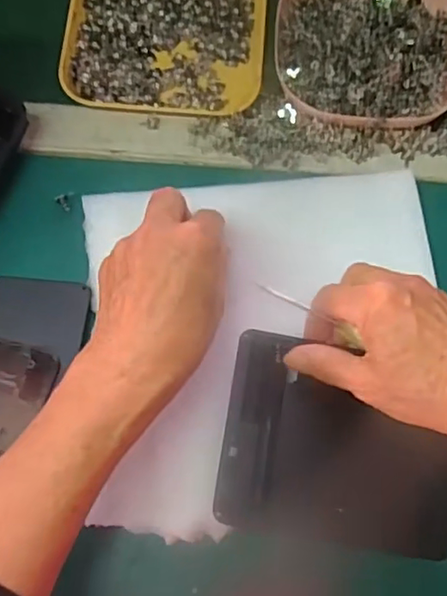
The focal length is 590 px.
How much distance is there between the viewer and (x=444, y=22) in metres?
0.443

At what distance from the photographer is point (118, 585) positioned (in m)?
0.332

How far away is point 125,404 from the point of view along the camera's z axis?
0.947 ft

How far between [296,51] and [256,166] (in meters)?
0.090

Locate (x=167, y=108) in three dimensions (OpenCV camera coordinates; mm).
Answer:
(-41, -138, 434)

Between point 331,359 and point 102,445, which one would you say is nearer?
point 102,445

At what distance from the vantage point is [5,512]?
0.879 feet

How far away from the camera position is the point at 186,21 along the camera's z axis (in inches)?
17.97

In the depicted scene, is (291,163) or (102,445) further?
(291,163)

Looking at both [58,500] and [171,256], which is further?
[171,256]

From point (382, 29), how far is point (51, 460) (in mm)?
362

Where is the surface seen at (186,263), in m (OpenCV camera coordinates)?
(-0.019, -0.018, 0.306)

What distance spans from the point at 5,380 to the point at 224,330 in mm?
132

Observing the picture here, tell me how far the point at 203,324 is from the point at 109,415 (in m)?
0.068

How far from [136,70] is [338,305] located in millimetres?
245

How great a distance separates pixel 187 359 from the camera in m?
0.307

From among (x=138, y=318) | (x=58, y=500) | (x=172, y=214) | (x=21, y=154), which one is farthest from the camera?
(x=21, y=154)

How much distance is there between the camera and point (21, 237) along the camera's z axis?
0.396 metres

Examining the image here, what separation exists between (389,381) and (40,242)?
0.789 feet

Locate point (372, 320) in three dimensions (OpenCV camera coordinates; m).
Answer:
(0.078, 0.012, 0.311)

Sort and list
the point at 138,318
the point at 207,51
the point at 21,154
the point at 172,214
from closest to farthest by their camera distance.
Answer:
the point at 138,318, the point at 172,214, the point at 21,154, the point at 207,51

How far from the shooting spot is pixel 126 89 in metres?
0.439

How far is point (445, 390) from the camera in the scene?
0.279 meters
